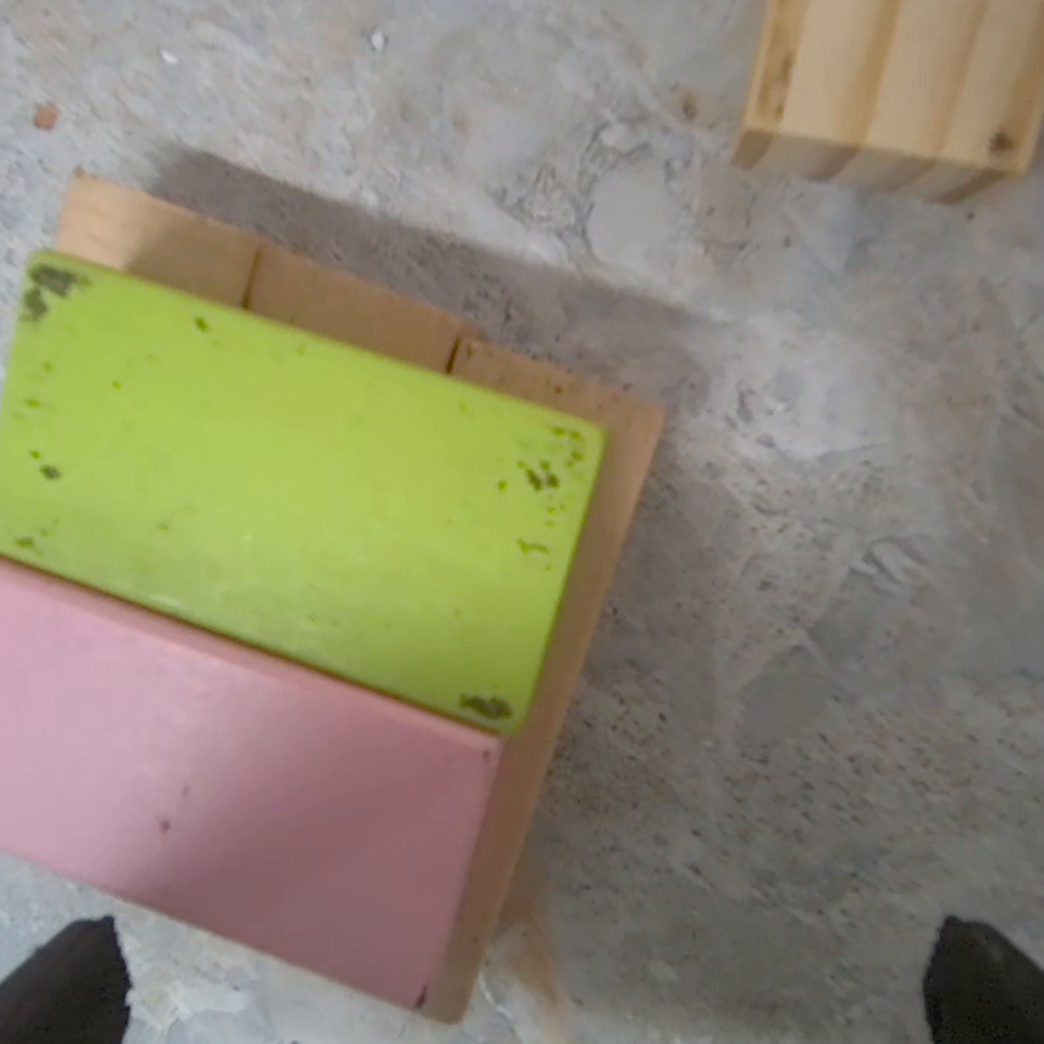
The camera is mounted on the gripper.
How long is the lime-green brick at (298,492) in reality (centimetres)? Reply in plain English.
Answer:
It measures roughly 6.0 cm.
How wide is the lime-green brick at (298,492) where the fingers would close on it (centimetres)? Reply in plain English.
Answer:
It measures about 2.9 cm.
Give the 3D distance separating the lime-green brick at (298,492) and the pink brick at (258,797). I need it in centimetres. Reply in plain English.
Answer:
~3.0 cm
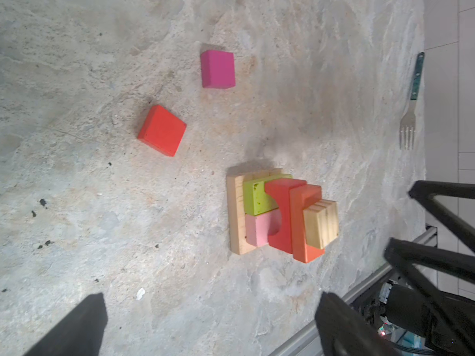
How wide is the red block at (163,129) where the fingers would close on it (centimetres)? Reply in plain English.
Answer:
It measures about 3.3 cm.
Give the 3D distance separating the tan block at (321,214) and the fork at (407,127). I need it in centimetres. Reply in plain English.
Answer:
~45.4 cm
